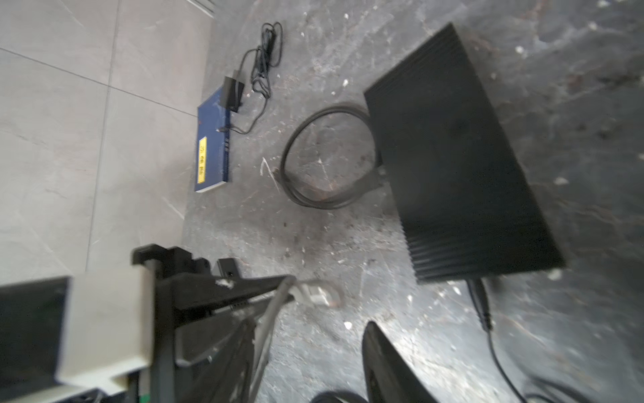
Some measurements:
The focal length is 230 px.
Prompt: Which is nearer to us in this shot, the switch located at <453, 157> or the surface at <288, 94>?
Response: switch located at <453, 157>

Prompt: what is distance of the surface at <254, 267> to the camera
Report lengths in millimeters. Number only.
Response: 326

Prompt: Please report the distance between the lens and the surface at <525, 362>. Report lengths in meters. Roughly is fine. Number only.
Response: 0.12

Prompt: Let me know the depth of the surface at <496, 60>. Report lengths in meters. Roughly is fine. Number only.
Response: 0.14

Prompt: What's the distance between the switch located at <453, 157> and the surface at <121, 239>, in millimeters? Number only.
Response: 738

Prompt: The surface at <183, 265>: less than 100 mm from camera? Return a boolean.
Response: false

